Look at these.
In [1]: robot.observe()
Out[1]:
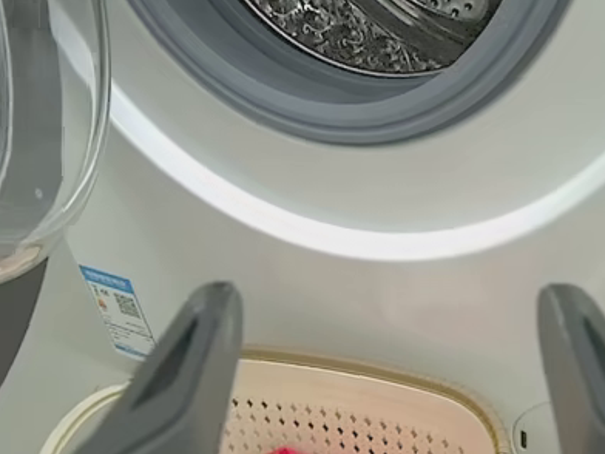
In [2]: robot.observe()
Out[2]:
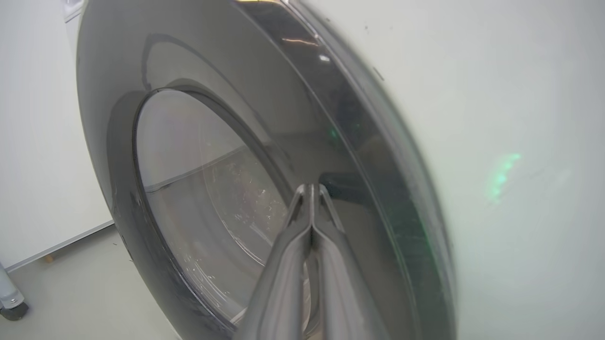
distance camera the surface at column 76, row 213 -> Around 840 millimeters.
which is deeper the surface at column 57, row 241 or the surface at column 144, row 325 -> The surface at column 57, row 241.
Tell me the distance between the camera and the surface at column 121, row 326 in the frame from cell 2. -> Around 596 millimeters.
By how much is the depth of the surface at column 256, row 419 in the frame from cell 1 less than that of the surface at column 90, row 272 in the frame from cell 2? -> 165 millimeters.
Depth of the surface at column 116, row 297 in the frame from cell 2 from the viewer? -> Around 674 millimeters.
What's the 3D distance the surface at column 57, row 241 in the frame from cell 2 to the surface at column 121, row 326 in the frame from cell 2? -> Around 482 millimeters.
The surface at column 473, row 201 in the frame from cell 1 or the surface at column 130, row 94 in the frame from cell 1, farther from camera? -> The surface at column 130, row 94 in the frame from cell 1.
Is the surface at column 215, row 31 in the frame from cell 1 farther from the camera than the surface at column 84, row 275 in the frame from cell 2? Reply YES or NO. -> NO.
